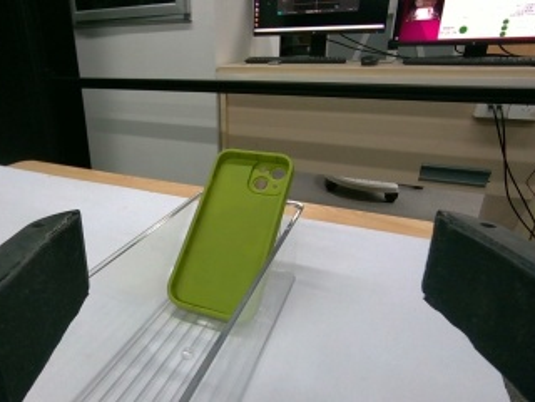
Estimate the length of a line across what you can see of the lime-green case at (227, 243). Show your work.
Actual size ≈ 15.1 cm
Opposite edges: (202, 311), (263, 152)
Apparent size = √((263 − 202)² + (311 − 152)²) = 170 px
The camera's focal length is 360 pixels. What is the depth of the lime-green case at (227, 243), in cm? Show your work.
Depth = focal length × actual size / apparent size = 360 × 15.1 / 170 = 32.0 cm
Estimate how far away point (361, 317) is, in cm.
28.4
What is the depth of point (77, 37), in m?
1.649
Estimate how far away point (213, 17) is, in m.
1.374
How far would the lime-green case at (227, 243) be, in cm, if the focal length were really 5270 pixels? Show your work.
Depth = focal length × actual size / apparent size = 5270 × 15.1 / 170 = 468.1 cm
